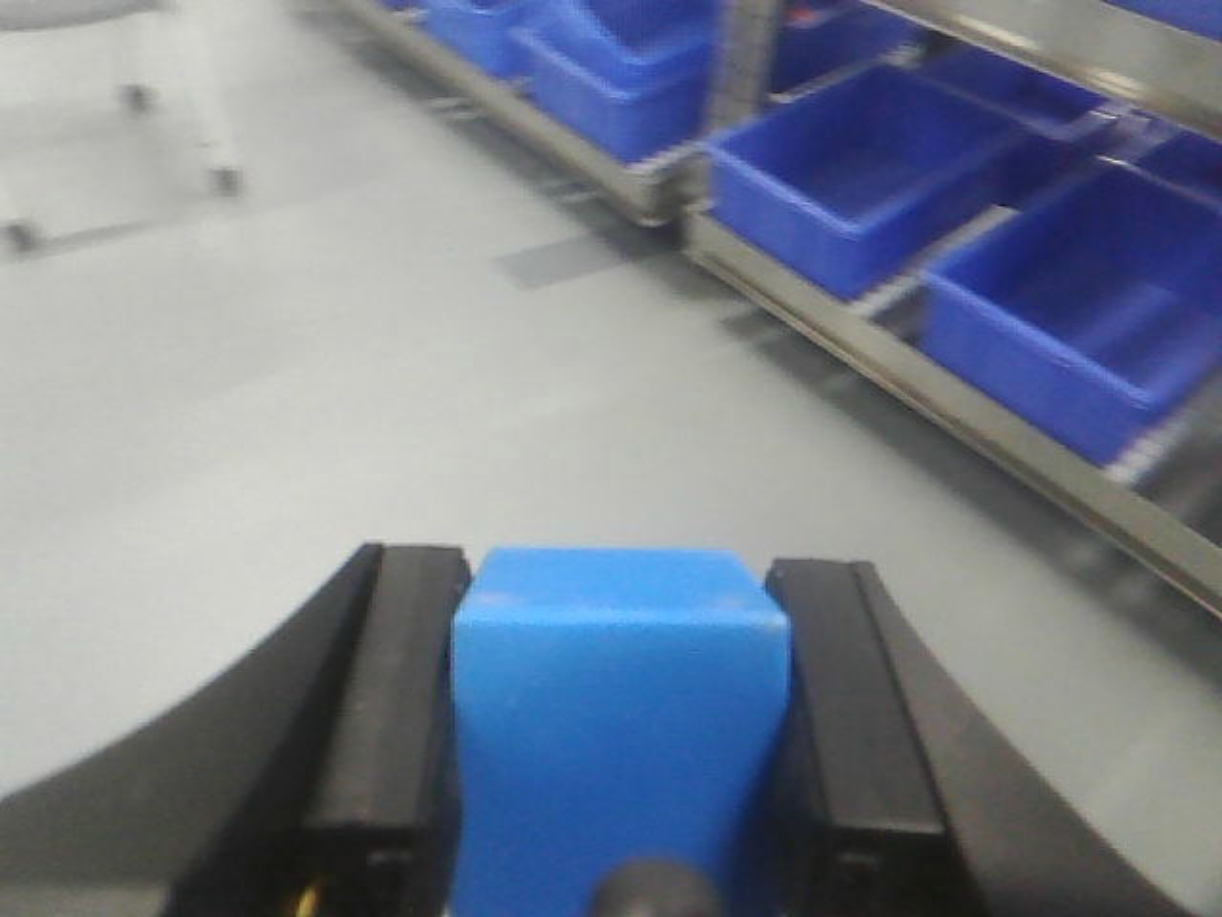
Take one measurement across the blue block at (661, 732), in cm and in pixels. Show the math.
True span ≈ 3.3 cm
Edge pixels: (459, 732), (778, 732)
Span in the image = 778 - 459 = 319 px
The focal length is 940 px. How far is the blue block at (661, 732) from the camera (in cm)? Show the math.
Distance from the camera = focal length · true span / span in the image = 940 · 3.3 / 319 = 9.7 cm
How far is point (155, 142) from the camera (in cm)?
232.5
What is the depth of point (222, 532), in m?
1.448
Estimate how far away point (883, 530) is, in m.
1.444
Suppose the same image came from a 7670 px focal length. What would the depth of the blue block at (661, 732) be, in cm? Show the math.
Distance from the camera = focal length · true span / span in the image = 7670 · 3.3 / 319 = 79.3 cm
